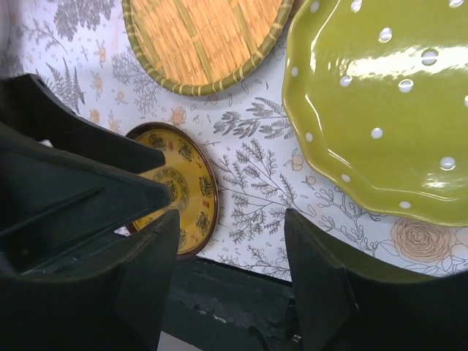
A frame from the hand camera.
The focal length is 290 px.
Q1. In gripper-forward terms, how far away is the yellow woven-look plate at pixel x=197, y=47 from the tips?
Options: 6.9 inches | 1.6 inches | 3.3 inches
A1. 6.9 inches

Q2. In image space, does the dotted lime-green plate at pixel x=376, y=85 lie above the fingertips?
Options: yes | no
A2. yes

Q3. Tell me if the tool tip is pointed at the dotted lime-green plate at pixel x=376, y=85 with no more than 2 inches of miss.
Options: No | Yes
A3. No

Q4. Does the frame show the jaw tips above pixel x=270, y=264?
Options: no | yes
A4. yes

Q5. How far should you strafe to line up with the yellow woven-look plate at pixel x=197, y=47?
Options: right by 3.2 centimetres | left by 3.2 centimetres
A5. left by 3.2 centimetres

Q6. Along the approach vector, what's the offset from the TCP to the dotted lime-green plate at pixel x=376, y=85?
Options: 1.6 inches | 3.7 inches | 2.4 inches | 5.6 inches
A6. 3.7 inches

